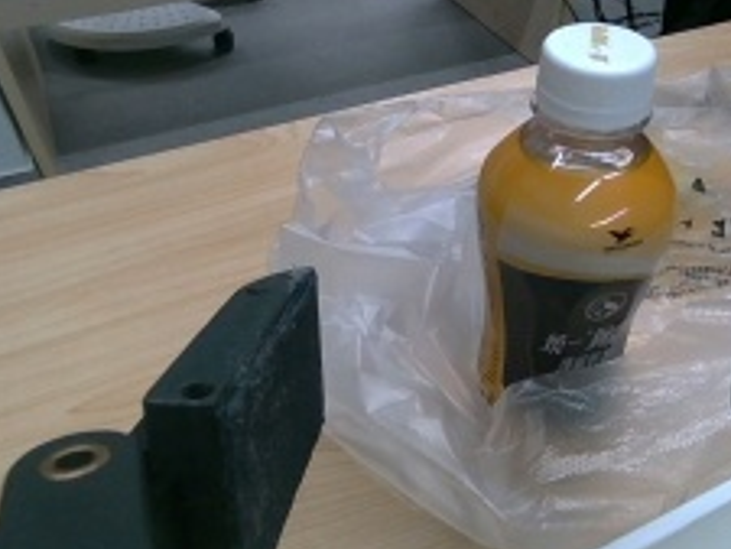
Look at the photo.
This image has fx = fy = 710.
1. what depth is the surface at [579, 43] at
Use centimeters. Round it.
17 centimeters or so.
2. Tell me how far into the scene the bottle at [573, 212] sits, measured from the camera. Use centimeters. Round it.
About 18 centimeters.
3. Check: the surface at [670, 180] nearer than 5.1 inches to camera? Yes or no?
no
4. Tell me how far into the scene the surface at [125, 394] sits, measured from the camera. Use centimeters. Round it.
It's 32 centimeters away.
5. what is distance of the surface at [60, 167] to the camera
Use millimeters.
Its depth is about 1549 millimeters.
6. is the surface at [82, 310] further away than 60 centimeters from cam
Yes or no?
no
